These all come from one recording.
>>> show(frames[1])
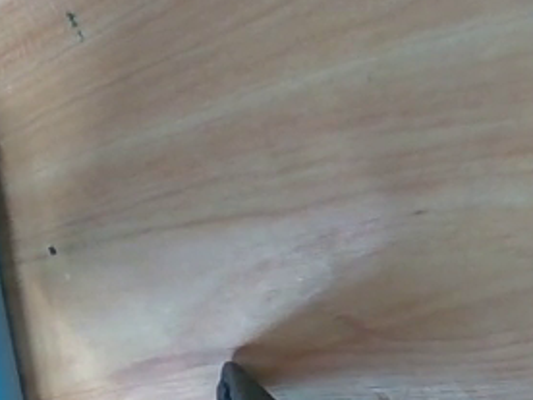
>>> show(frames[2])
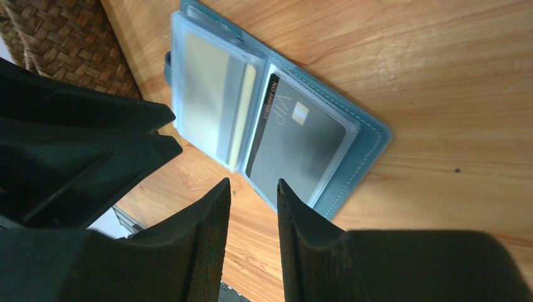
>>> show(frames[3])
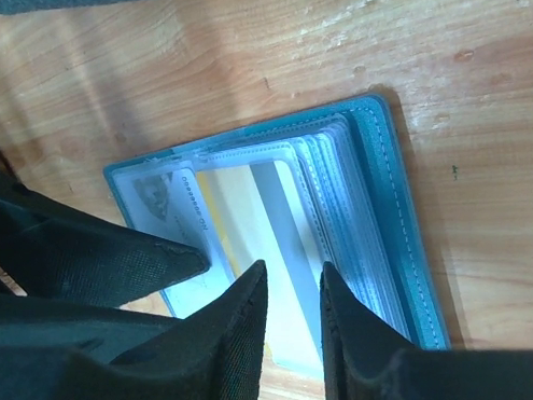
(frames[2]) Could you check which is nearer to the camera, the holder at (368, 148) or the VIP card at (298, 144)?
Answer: the holder
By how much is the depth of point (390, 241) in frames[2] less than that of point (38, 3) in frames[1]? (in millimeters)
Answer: 89 mm
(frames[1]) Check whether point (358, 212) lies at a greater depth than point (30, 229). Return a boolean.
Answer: false
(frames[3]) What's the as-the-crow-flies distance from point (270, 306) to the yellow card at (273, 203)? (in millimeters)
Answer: approximately 51 mm
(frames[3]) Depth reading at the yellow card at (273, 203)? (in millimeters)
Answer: approximately 158 mm
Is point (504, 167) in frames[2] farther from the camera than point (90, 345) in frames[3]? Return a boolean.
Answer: false
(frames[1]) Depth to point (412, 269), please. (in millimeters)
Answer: approximately 116 mm
